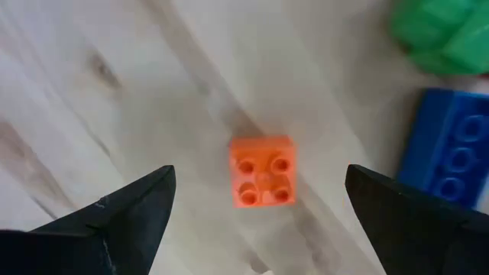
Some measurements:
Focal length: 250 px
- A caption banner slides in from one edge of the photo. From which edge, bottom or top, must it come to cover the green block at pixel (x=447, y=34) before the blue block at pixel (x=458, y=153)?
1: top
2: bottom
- 1
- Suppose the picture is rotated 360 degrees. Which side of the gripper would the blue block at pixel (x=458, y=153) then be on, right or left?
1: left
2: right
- 2
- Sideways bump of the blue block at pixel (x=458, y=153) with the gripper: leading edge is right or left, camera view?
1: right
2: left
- 1
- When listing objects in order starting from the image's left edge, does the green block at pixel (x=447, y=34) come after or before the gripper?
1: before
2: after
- 2
